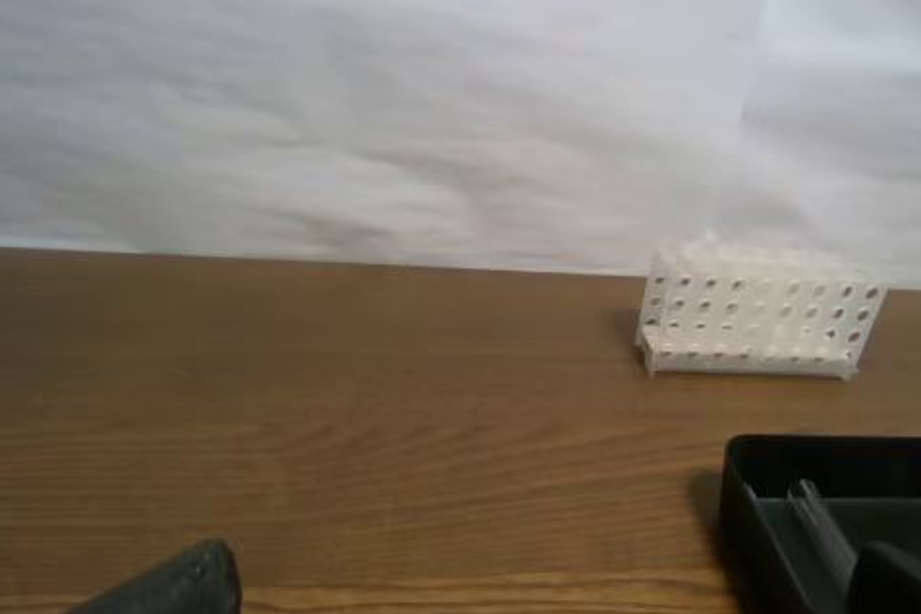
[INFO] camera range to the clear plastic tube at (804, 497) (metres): 0.371
